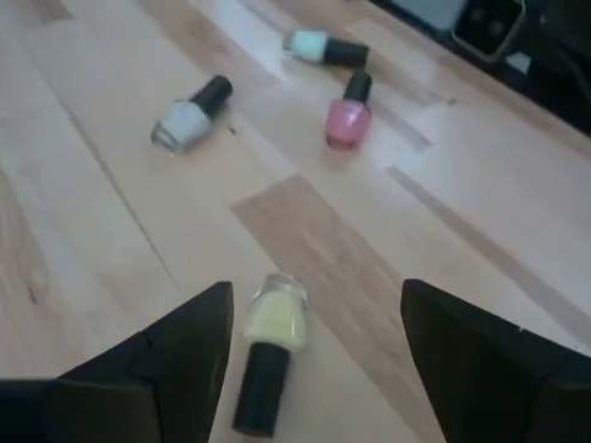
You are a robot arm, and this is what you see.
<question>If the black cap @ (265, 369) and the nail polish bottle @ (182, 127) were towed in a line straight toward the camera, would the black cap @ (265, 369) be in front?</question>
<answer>yes</answer>
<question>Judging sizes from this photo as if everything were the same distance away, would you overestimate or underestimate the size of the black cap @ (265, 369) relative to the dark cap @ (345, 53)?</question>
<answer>overestimate</answer>
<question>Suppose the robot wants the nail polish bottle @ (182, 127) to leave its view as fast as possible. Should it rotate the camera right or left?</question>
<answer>right</answer>
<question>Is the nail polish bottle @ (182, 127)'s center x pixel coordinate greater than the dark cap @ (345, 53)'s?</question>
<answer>no</answer>
